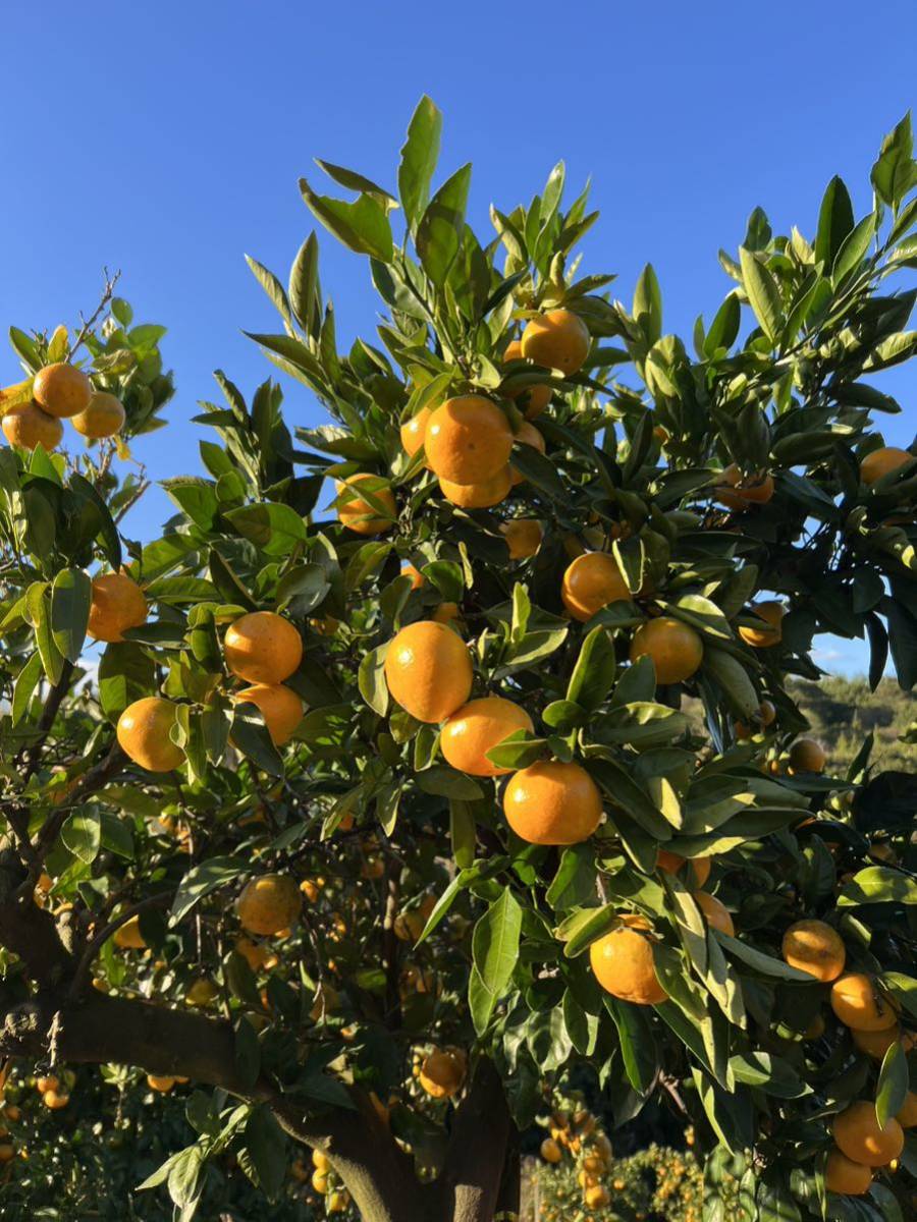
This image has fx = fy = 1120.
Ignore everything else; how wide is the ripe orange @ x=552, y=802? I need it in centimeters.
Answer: ~6.0 centimeters
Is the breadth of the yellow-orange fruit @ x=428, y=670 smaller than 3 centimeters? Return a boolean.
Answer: False
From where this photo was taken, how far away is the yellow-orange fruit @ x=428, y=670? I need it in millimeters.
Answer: ~714 millimeters
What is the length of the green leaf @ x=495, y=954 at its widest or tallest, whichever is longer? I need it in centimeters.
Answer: ~9.7 centimeters
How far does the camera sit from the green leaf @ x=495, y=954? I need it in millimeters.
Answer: ~723 millimeters
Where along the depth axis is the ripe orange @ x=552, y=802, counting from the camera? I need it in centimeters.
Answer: ~67.5 centimeters
